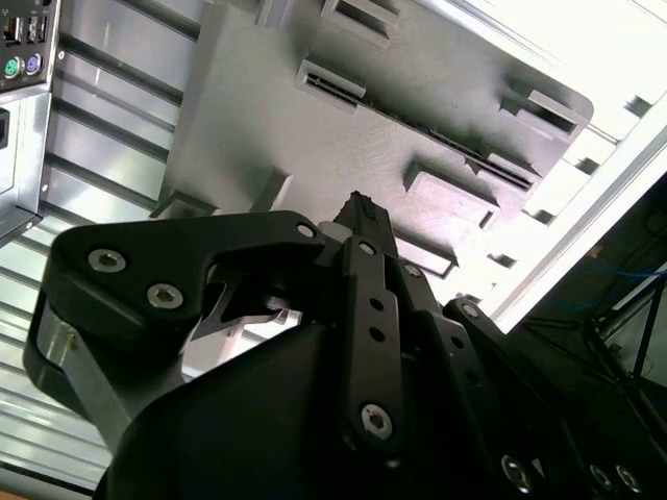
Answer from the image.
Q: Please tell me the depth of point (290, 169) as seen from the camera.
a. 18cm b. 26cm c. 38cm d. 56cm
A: b
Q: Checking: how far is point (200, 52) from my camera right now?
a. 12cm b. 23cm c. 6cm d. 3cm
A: b
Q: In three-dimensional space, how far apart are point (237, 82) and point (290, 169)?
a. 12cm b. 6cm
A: b
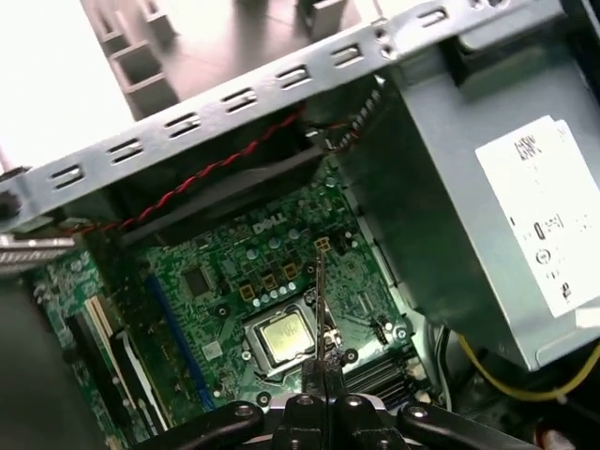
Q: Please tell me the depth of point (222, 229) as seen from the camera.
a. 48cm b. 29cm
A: b
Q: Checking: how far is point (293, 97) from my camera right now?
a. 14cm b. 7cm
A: a
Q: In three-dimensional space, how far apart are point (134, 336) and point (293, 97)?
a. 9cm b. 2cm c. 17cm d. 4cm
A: c
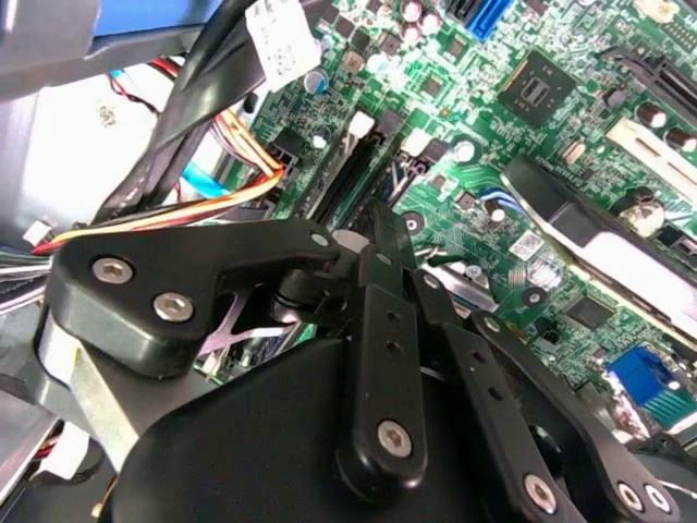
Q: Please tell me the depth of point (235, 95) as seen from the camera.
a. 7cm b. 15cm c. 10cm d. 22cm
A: c
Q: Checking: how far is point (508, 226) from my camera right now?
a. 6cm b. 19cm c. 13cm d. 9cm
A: b
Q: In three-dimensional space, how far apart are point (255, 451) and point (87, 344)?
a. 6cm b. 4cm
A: b
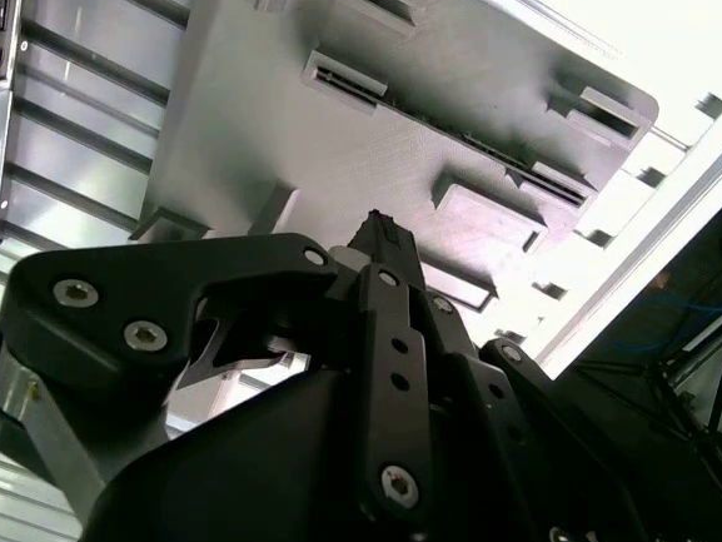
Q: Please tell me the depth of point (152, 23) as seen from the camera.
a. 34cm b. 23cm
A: b
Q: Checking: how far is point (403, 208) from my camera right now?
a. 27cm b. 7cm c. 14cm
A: a
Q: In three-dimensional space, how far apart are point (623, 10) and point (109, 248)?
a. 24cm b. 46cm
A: a
